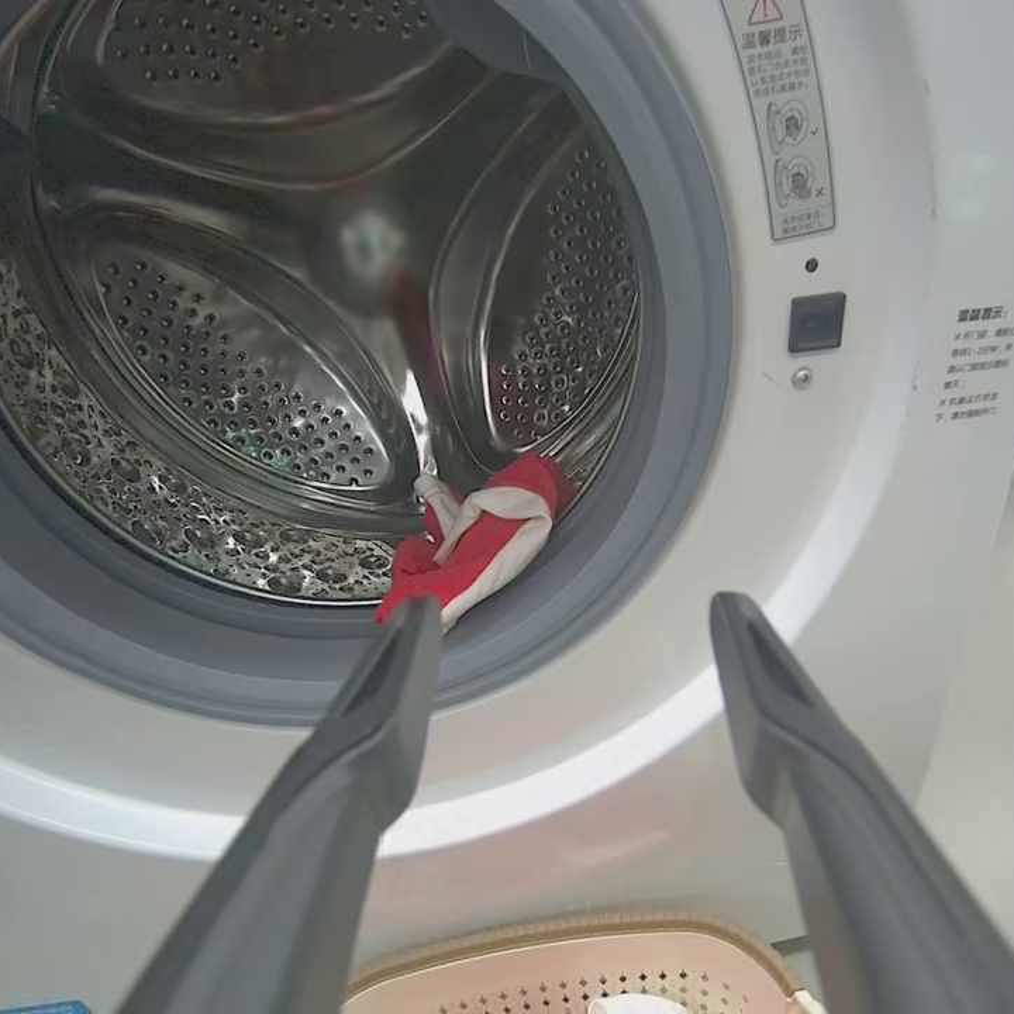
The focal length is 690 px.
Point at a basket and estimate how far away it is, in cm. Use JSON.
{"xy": [540, 966], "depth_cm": 38.5}
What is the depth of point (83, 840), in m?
0.303
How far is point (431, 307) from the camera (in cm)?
51.2
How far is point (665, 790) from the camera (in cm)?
35.6
